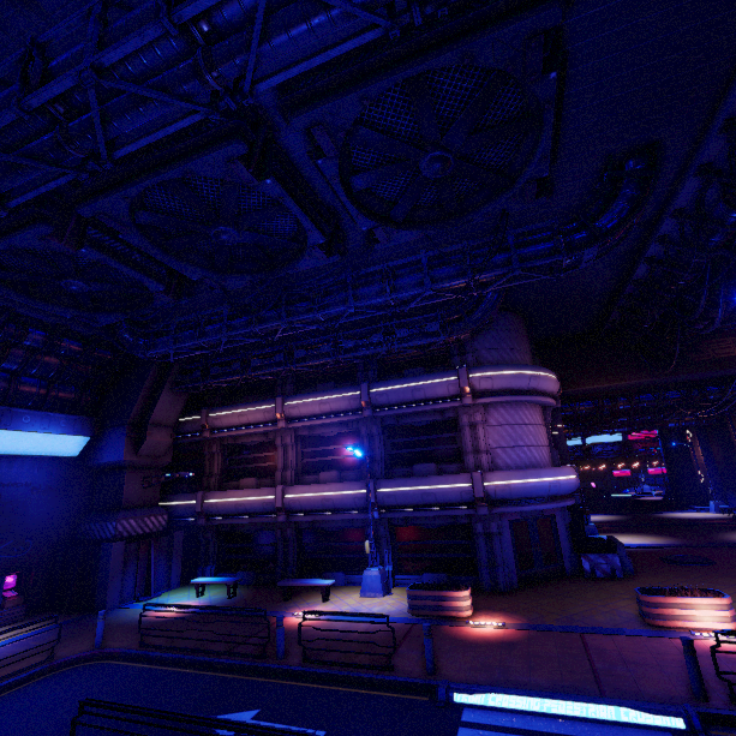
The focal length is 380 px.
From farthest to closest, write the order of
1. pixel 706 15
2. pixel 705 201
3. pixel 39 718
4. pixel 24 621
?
pixel 24 621, pixel 705 201, pixel 39 718, pixel 706 15

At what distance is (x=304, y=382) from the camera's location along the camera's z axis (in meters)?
22.0

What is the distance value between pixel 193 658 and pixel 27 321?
15.1m

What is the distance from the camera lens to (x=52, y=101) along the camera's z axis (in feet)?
17.6

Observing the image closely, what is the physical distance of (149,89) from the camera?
4.80 m

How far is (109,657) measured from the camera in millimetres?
12333

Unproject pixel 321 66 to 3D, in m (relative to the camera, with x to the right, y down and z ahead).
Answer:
(-0.89, -5.75, 7.37)

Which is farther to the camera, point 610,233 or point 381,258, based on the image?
point 381,258

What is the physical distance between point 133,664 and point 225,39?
15728 mm

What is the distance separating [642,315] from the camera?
750 inches

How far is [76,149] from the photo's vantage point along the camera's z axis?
5.57 m

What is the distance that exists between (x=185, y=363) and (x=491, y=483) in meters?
16.7

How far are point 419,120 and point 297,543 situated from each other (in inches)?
736

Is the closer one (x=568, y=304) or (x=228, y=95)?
(x=228, y=95)

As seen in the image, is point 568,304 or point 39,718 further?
point 568,304

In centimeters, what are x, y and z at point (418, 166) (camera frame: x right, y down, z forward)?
(123, -490, 934)

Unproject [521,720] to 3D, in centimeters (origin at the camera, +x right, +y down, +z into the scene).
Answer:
(310, 712, 767)

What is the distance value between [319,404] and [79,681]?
41.4 feet

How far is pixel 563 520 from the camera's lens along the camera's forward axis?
58.1 ft

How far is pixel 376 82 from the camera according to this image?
692cm

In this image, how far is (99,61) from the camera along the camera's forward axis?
4.52 m

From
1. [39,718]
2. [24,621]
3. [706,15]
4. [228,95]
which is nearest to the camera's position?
[228,95]

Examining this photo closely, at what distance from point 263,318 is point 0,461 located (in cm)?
1445
